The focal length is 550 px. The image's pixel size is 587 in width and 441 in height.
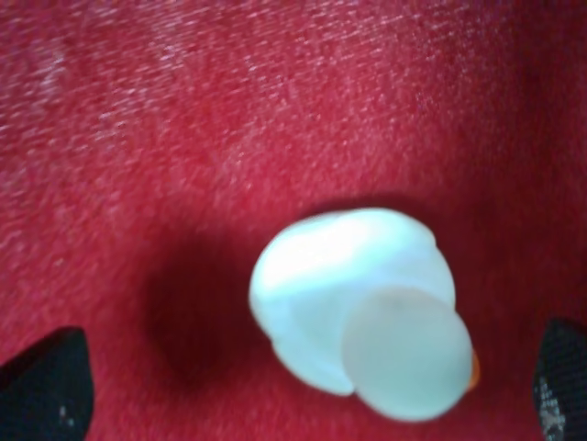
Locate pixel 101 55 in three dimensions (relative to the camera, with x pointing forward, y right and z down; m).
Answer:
(0.129, -0.045, -0.039)

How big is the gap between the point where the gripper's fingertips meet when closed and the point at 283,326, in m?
0.01

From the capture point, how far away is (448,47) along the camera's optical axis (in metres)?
0.13

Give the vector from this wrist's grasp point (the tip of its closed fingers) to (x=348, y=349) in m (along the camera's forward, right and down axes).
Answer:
(-0.003, 0.007, -0.003)

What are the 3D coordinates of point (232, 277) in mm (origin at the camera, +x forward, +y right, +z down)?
(144, -17, 14)

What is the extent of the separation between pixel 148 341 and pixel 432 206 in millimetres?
83

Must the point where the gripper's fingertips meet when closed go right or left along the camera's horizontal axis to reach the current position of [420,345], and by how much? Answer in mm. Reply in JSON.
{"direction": "right", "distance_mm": 21}

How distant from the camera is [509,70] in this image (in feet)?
0.44

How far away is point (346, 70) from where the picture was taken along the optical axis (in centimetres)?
13.2

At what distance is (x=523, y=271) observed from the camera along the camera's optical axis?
0.490 feet

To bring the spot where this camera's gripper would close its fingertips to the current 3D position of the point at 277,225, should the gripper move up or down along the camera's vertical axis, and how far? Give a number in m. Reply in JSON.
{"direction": "up", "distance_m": 0.030}

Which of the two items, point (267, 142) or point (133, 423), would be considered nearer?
point (267, 142)

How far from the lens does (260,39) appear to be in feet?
0.42

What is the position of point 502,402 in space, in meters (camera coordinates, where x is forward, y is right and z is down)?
(0.163, 0.059, 0.052)

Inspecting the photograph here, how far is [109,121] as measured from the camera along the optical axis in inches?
5.22

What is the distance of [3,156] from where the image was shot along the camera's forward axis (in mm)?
136

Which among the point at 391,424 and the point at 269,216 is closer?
the point at 269,216

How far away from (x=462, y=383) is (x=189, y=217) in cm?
7.4

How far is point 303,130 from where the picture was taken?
13.5 centimetres

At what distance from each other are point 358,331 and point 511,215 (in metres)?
0.06

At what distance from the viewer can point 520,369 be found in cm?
16.0

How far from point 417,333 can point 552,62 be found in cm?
7.4

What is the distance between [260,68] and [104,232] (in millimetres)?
56

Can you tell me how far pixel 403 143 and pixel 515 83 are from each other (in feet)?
0.10

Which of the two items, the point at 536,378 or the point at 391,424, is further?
the point at 391,424
